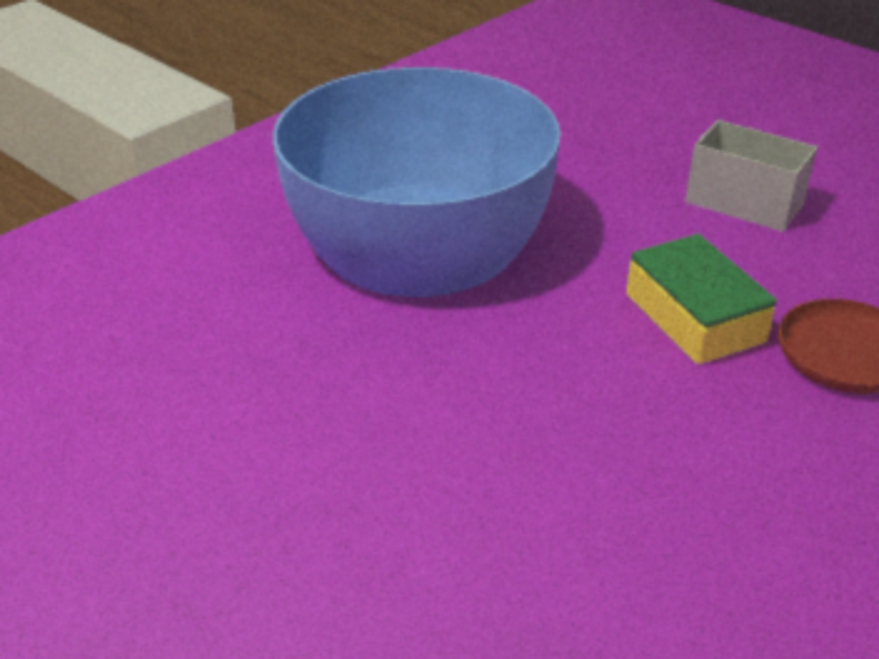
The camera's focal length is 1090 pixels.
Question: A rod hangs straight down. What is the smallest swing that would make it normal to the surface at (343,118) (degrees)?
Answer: About 82°

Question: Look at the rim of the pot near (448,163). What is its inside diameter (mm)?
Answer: About 198mm

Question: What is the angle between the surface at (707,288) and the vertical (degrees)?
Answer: About 90°

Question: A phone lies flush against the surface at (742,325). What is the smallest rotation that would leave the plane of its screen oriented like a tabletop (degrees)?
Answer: About 88°

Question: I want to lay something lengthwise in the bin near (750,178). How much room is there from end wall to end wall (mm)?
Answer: About 78mm

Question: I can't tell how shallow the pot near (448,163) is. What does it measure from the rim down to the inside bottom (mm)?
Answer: About 89mm

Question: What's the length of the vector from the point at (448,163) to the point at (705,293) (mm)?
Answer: About 264mm

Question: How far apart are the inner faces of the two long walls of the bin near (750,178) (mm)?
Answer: About 45mm

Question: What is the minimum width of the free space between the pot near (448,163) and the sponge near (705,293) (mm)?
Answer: About 70mm

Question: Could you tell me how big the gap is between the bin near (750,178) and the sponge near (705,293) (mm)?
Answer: About 93mm

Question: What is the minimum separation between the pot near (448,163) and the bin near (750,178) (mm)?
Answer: About 120mm

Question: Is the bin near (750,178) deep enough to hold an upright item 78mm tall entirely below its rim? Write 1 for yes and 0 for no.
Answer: 0

